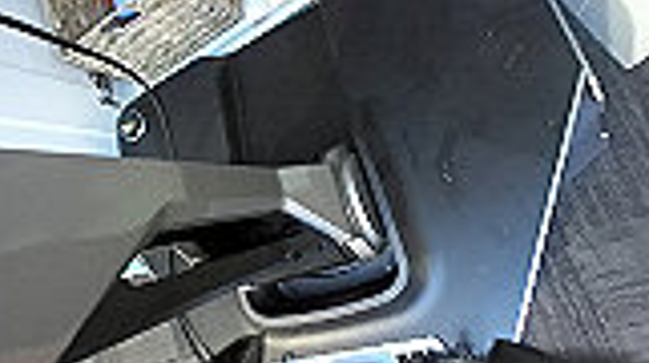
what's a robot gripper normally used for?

it's used for grabbing and holding things.

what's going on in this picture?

it's a tilted, blurry close-up of a grey gripper part over a dark panel, with a woven-looking object near the top and a dark textured surface on the right.

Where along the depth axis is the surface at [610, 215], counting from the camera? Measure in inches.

22.7 inches

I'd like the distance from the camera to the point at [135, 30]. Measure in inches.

25.1 inches

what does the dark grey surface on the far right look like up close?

it has a streaky, fine-lined texture, a bit like carpet or wood grain.

